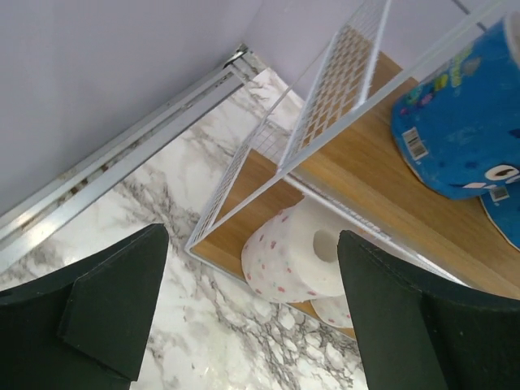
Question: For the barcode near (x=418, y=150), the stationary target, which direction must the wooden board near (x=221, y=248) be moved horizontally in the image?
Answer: Right.

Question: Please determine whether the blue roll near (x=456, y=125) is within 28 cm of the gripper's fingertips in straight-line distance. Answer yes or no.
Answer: Yes.

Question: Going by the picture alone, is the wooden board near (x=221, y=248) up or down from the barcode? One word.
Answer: Down.

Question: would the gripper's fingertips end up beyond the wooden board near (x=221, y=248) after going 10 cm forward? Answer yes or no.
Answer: No.

